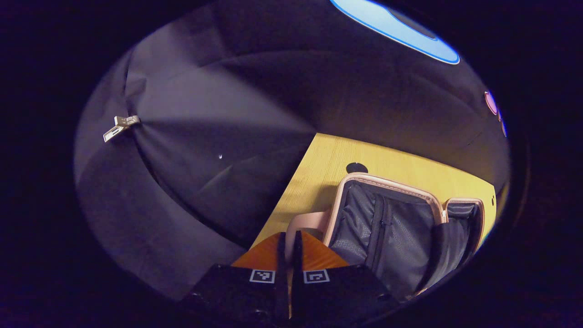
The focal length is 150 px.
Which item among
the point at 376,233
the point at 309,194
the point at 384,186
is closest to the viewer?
the point at 376,233

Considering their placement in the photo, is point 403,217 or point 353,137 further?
point 353,137

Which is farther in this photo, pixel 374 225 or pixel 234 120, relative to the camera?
pixel 234 120

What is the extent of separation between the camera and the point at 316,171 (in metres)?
0.300

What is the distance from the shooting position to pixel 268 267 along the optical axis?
7.7 cm

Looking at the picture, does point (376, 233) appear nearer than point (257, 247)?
No

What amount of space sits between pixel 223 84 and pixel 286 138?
0.809 ft

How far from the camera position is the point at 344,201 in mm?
172

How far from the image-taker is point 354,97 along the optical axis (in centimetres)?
24.5

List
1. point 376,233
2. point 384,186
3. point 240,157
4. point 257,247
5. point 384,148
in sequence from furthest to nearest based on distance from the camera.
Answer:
point 240,157
point 384,148
point 384,186
point 376,233
point 257,247

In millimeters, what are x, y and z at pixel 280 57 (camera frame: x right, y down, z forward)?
(-18, -236, 201)

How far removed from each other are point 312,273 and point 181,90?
1.368ft

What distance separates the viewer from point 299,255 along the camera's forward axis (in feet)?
0.311

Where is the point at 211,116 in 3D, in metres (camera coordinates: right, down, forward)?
(-0.197, -0.141, 0.305)

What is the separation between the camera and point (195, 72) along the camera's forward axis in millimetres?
213

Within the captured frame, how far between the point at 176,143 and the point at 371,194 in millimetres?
439

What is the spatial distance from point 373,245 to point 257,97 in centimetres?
39.3

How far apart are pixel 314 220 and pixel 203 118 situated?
347 mm

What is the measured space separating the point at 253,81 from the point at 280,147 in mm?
232

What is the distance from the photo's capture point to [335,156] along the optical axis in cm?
32.9

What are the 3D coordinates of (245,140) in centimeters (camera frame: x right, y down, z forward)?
(-13.0, -8.4, 40.0)

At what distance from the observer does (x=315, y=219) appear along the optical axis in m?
0.161

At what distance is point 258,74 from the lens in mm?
249
